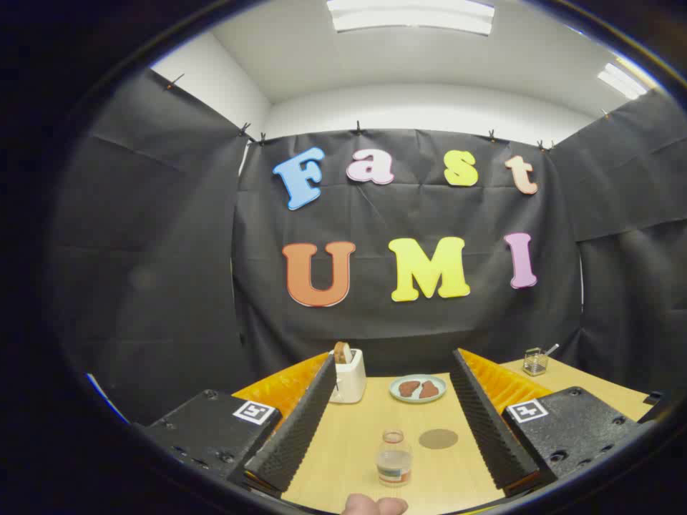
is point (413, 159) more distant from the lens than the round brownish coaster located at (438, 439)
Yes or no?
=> Yes.
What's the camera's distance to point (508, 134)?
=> 108.3 cm.
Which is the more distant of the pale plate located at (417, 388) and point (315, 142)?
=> Point (315, 142).
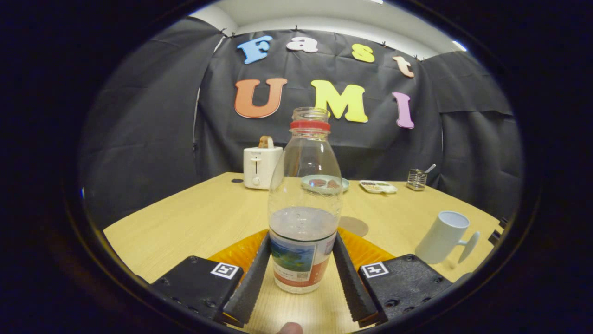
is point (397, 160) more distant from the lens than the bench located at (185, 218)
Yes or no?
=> Yes.
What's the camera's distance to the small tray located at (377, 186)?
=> 58.1 cm.
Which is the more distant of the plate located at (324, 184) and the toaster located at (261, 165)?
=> The toaster.
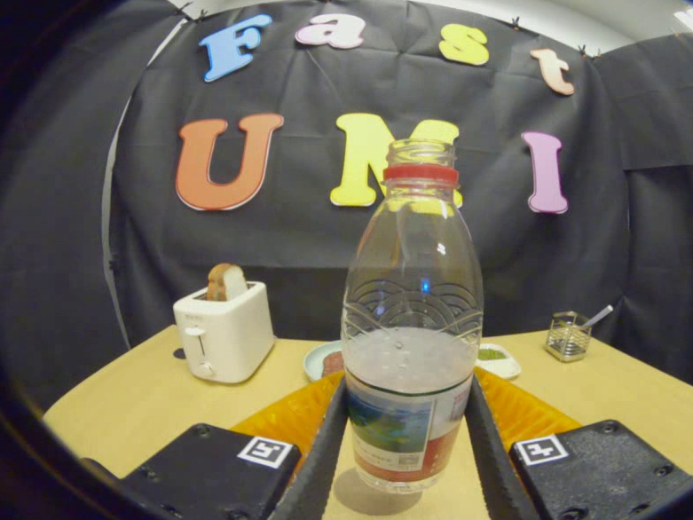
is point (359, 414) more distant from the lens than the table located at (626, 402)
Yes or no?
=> No.
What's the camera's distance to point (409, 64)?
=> 68.9 cm.
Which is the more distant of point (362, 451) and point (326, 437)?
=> Point (362, 451).
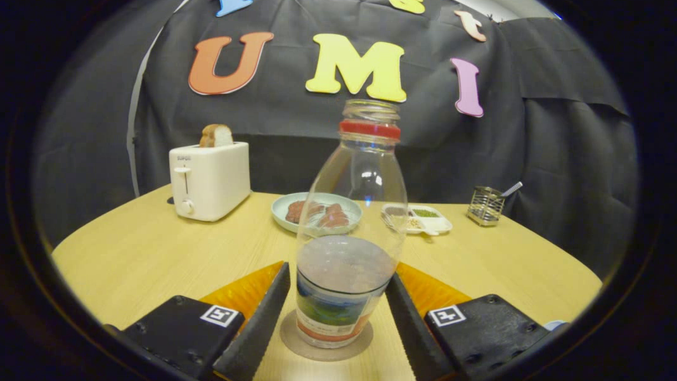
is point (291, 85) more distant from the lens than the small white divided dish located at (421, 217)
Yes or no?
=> Yes.
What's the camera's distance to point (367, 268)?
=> 10.1 cm.
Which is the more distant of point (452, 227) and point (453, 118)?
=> Point (453, 118).
